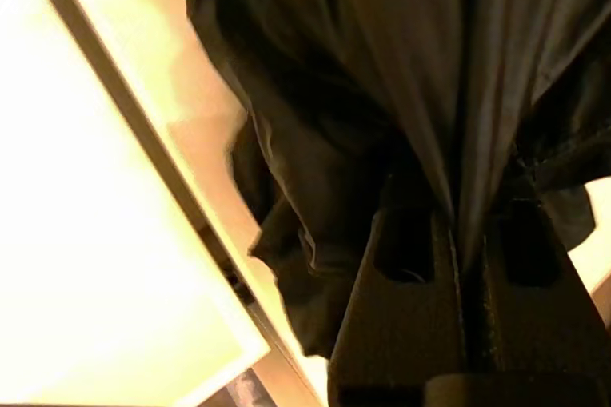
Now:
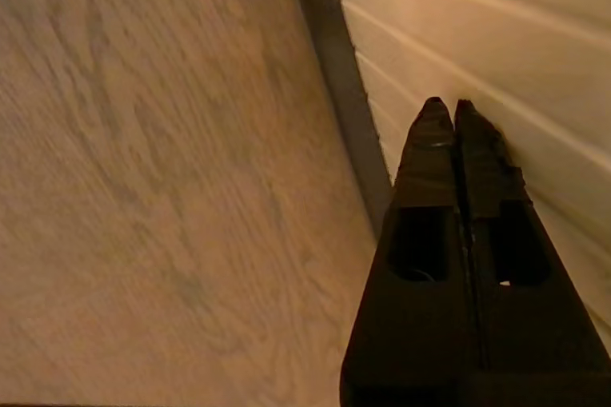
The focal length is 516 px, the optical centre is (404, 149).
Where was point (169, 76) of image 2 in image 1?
out of view
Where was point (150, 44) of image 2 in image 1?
out of view
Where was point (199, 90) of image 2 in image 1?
out of view
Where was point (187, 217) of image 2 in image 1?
out of view
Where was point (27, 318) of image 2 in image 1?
out of view
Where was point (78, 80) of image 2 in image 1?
out of view
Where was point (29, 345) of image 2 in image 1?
out of view
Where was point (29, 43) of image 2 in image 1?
out of view
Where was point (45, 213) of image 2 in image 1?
out of view
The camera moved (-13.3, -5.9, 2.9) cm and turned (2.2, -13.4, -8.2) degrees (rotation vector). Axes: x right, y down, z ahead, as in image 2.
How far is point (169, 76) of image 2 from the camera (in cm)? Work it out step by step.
Same point in image 1: out of view, so can't triangulate
Depth: about 44.2 cm
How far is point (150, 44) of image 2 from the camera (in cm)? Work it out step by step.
Same point in image 1: out of view, so can't triangulate
Depth: about 42.6 cm
